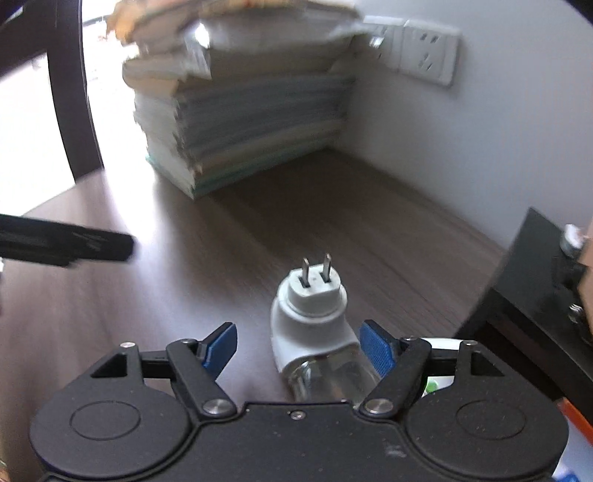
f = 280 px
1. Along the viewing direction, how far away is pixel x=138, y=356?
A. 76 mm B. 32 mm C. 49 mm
A. 76 mm
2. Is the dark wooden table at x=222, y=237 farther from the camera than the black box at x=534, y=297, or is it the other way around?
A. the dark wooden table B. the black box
A. the dark wooden table
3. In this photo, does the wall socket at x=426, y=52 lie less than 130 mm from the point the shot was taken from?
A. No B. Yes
A. No
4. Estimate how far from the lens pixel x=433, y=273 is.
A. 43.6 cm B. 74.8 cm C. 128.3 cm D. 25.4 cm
D. 25.4 cm
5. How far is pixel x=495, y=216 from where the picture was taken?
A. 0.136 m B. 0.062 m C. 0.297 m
C. 0.297 m
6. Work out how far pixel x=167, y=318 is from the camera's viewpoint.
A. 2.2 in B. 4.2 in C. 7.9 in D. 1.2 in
C. 7.9 in
